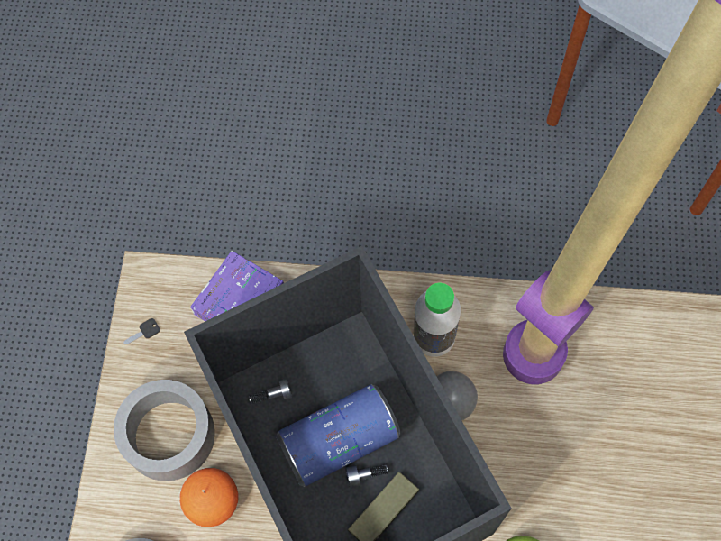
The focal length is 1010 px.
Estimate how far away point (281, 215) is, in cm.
226.2
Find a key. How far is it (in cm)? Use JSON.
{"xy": [145, 331], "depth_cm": 118.5}
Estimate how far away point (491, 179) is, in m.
2.285
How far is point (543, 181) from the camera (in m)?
2.280
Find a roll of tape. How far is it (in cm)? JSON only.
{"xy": [141, 407], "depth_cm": 112.6}
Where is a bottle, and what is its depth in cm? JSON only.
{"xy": [436, 319], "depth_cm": 107.4}
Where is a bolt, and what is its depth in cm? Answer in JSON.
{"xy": [273, 392], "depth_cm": 113.6}
